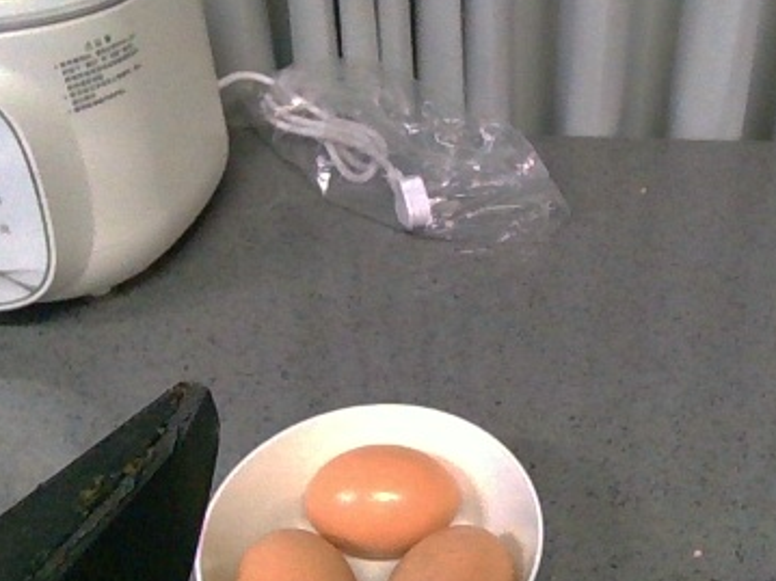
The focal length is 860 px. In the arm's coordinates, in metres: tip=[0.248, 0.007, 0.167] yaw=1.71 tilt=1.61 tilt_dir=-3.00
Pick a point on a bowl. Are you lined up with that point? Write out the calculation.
Bowl: pixel (253, 497)
Spot straight below the gripper: below the picture
Error right in the picture ≈ -0.098 m
Error up in the picture ≈ 0.154 m
Picture right, in the arm's axes = (cos(yaw), sin(yaw)) = (cos(1.71), sin(1.71)) = (-0.139, 0.990)
Picture up, in the arm's axes = (-sin(yaw), cos(yaw)) = (-0.990, -0.139)
Move = error right × picture right + error up × picture up = -0.098 × (-0.139, 0.990) + 0.154 × (-0.990, -0.139) = (-0.139, -0.118) m
Target = tip + move = (0.248, 0.007) + (-0.139, -0.118) = (0.109, -0.111) m
Length of the move = √((-0.139)² + (-0.118)²) = 0.182 m
Lined up (within 0.02 m)? 0.182 ≥ 0.02, so no
